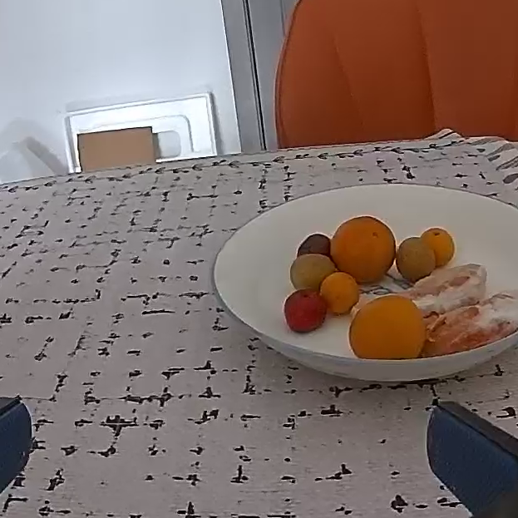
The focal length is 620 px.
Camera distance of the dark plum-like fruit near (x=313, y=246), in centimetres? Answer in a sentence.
From where the picture was taken, the dark plum-like fruit near (x=313, y=246) is about 39.4 cm away.

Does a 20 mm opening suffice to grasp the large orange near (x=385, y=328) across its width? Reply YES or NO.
NO

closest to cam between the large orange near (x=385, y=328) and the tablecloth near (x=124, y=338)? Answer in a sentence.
Of the tablecloth near (x=124, y=338) and the large orange near (x=385, y=328), the one nearer the lens is the large orange.

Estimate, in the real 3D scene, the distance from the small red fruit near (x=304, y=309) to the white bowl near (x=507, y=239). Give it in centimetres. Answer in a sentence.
In the real scene, the small red fruit near (x=304, y=309) and the white bowl near (x=507, y=239) are separated by 14.3 cm, point to point.

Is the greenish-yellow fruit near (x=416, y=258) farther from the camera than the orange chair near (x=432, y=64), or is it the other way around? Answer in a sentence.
Comparing the greenish-yellow fruit near (x=416, y=258) with the orange chair near (x=432, y=64), the object at greater depth is the orange chair.

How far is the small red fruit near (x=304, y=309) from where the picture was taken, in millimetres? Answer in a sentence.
Measured from the camera, the small red fruit near (x=304, y=309) is 343 mm away.

